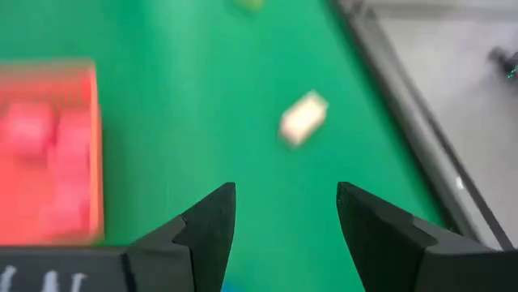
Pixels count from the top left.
the tan block breadth (m): 0.046
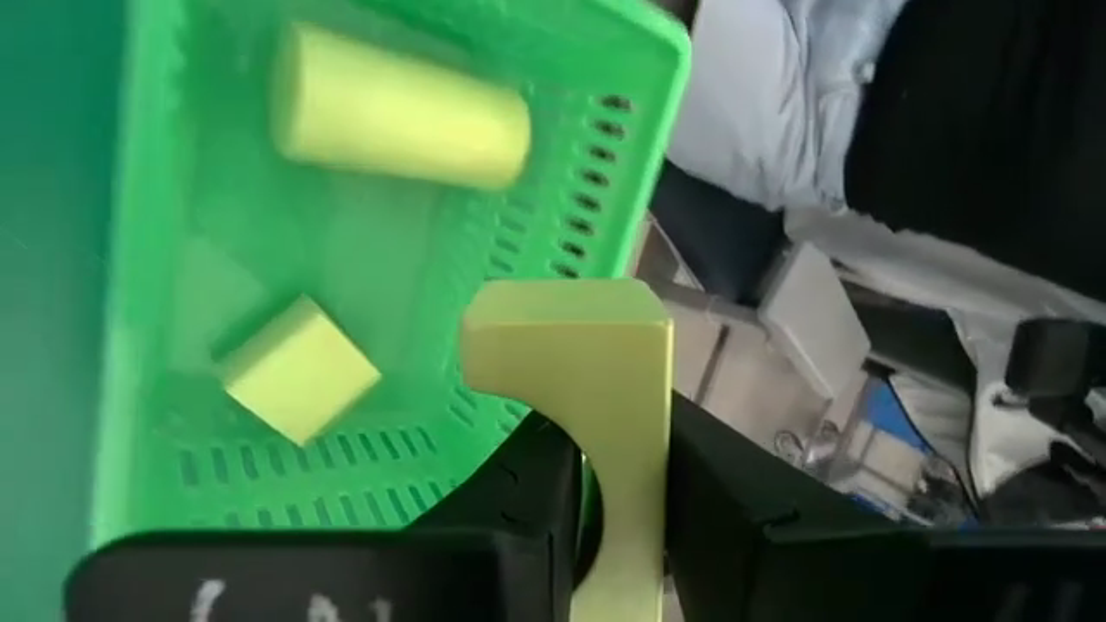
the yellow cube breadth (m): 0.031
